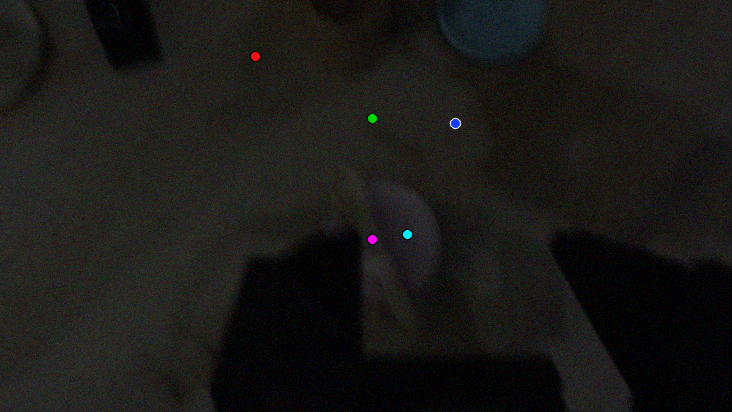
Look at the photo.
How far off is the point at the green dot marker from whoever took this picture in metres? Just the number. 0.306
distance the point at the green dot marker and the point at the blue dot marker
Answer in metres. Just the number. 0.062
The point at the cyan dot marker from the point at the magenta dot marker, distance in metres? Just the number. 0.029
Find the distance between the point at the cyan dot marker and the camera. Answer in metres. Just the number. 0.289
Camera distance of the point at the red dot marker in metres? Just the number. 0.310
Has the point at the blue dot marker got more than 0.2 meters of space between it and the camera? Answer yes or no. Yes.
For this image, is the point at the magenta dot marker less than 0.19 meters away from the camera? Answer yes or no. No.
